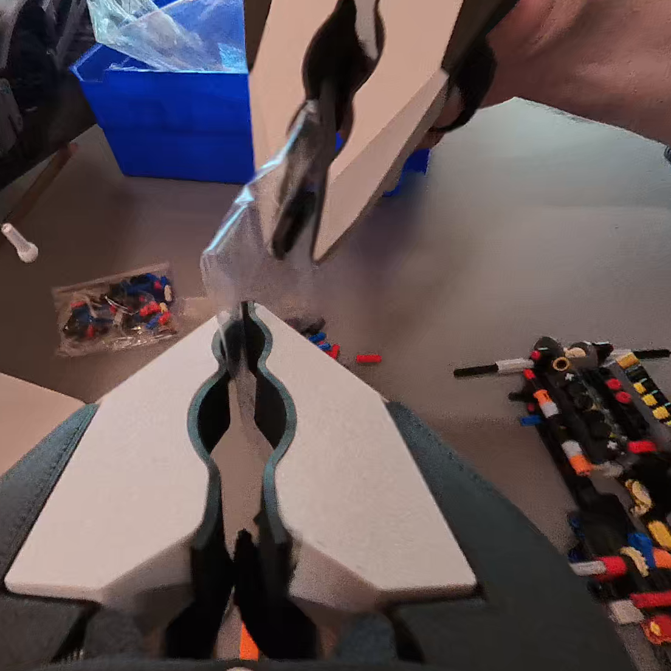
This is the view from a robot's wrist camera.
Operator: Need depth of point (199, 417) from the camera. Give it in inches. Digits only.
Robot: 3.6
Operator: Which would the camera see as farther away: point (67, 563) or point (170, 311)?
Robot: point (170, 311)
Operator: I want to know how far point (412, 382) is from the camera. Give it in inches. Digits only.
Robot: 12.4
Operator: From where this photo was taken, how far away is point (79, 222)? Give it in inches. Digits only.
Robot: 16.2
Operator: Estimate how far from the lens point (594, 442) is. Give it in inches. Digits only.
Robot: 10.2
